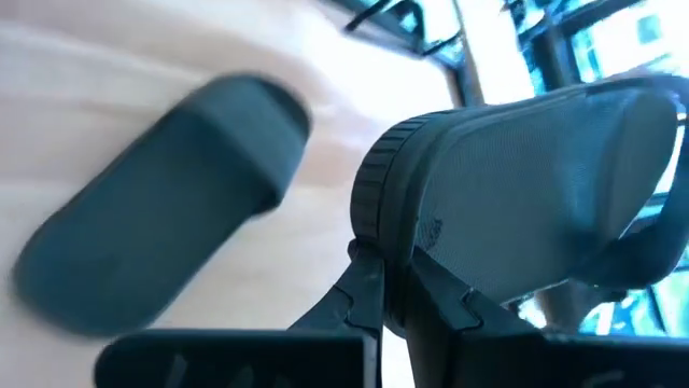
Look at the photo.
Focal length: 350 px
The point at (172,232) is at a depth of 206 millimeters.
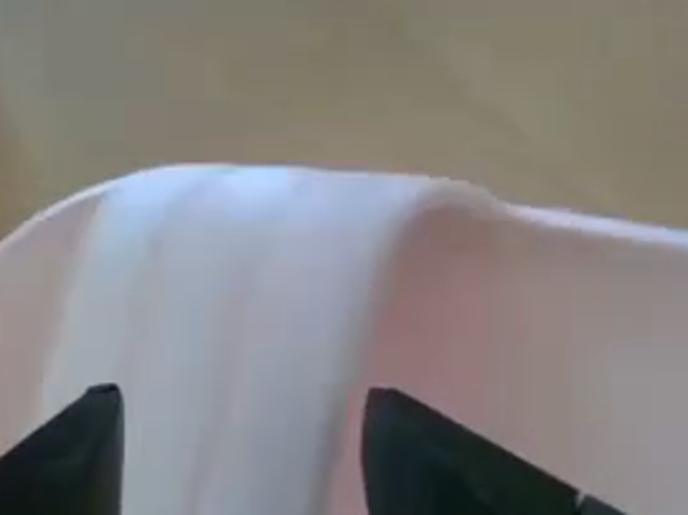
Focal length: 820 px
The point at (369,36) is at a depth of 192 millimeters.
